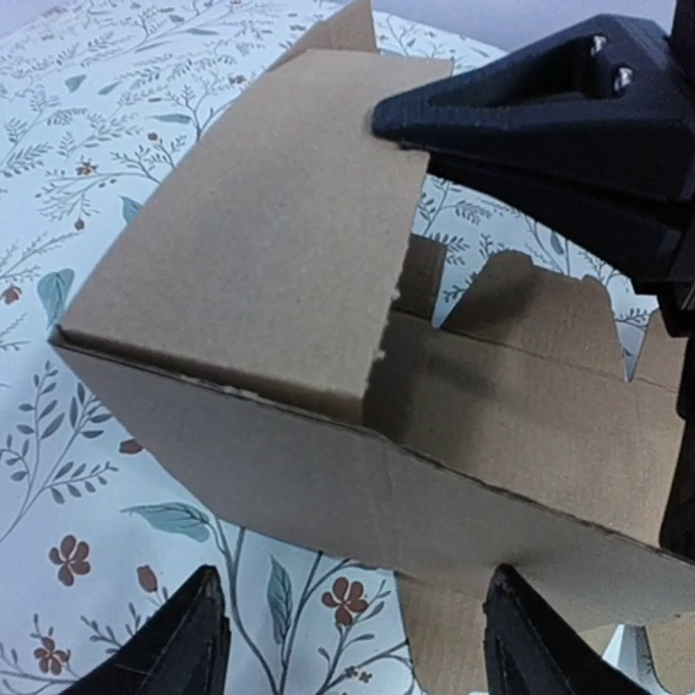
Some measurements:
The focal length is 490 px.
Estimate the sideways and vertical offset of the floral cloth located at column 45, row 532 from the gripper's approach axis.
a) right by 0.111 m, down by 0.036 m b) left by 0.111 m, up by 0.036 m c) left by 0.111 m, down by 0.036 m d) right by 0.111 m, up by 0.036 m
c
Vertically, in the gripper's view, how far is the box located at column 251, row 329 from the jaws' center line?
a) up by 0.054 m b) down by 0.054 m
a
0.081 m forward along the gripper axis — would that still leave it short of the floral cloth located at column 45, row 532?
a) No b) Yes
a
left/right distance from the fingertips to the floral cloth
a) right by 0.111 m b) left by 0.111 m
b
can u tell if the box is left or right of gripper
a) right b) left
b
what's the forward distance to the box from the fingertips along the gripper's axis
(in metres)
0.012 m
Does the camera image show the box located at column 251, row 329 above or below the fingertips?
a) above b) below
a
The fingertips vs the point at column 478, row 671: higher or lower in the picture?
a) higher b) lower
a
